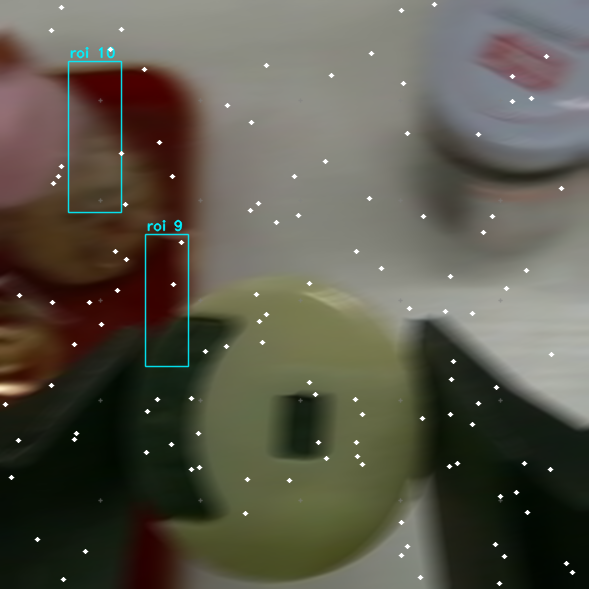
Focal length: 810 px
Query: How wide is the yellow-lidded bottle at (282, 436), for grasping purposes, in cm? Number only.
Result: 4.5
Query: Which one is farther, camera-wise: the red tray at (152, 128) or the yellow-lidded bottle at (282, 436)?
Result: red tray
